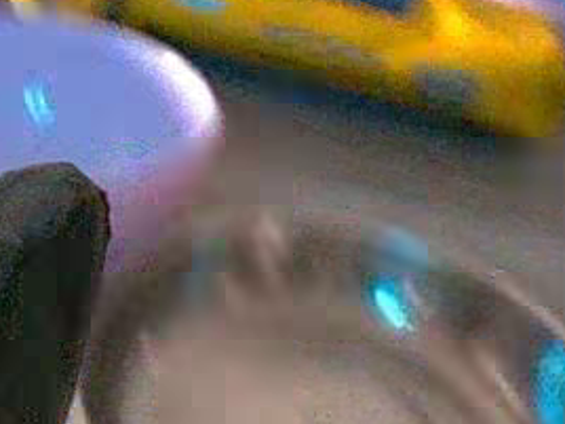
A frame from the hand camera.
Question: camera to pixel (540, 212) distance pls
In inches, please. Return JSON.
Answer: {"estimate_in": 15.8}

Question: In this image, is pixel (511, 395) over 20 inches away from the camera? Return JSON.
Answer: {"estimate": false}

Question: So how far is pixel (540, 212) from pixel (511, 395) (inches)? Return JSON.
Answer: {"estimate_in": 6.6}

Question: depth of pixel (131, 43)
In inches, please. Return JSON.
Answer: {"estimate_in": 12.7}

